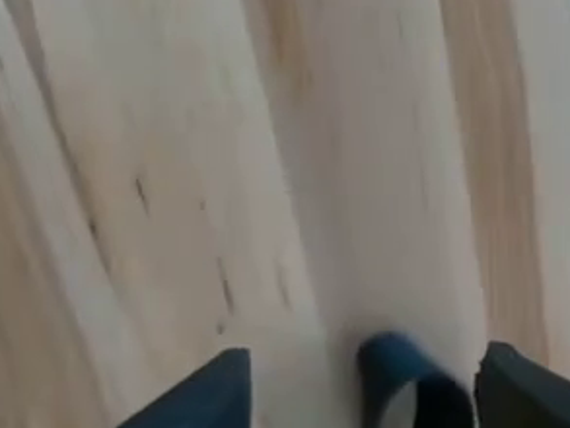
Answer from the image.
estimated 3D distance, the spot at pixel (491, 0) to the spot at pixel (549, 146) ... 0.04 m
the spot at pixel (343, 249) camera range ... 0.16 m
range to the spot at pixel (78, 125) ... 0.14 m
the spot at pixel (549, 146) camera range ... 0.16 m
